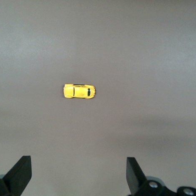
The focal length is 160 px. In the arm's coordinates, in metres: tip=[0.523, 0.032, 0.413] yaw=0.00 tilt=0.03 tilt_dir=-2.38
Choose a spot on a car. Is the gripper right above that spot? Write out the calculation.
Car: at (80, 91)
Going straight down, the gripper lands at: (89, 102)
Offset right in the image ≈ -0.029 m
Offset up in the image ≈ 0.043 m
Image right, in the arm's axes = (cos(yaw), sin(yaw)) = (cos(0.00), sin(0.00)) = (1.000, 0.000)
Image up, in the arm's axes = (-sin(yaw), cos(yaw)) = (0.000, 1.000)
Move = offset right * image right + offset up * image up = -0.029 * (1.000, 0.000) + 0.043 * (0.000, 1.000) = (-0.029, 0.043) m
New position = tip + move = (0.523, 0.032) + (-0.029, 0.043) = (0.494, 0.075) m
Distance to move = sqrt((-0.029)^2 + 0.043^2) = 0.052 m
Lined up (within 0.02 m)? 0.052 >= 0.02, so no
